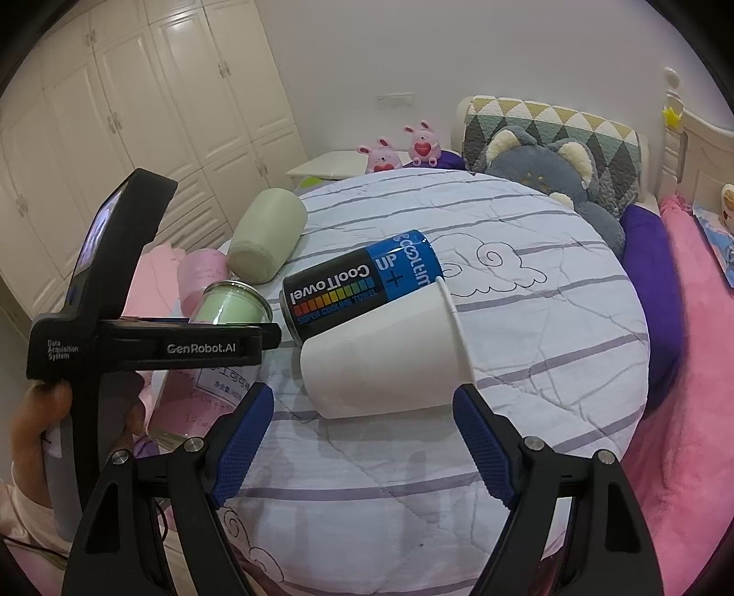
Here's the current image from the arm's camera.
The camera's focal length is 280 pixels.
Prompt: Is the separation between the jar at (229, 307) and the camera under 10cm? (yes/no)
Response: No

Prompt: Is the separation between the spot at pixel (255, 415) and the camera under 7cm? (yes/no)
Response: No

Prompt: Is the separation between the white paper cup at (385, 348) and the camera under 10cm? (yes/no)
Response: No

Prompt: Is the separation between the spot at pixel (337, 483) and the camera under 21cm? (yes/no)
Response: Yes

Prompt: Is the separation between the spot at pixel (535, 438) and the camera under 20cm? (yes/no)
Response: Yes

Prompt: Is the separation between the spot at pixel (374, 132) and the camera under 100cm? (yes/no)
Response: No

